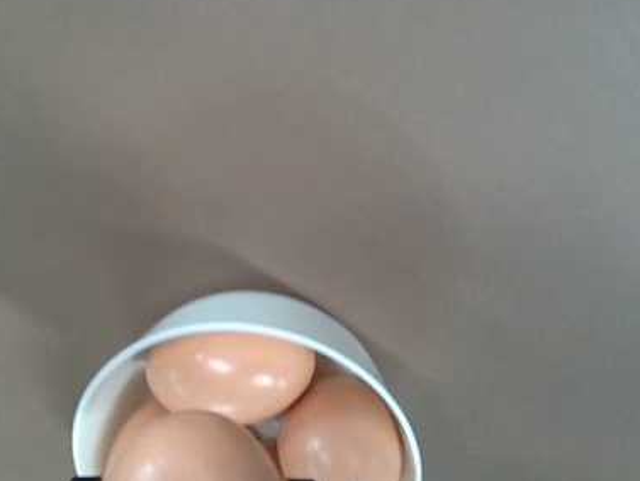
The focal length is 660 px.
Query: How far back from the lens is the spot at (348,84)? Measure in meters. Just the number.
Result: 0.21
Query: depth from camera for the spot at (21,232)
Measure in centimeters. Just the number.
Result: 23
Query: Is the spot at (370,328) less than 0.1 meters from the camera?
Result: no
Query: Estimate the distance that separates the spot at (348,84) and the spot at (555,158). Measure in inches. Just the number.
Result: 3
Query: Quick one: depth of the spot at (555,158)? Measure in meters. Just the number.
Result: 0.22
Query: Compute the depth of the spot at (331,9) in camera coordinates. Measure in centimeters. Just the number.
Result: 20
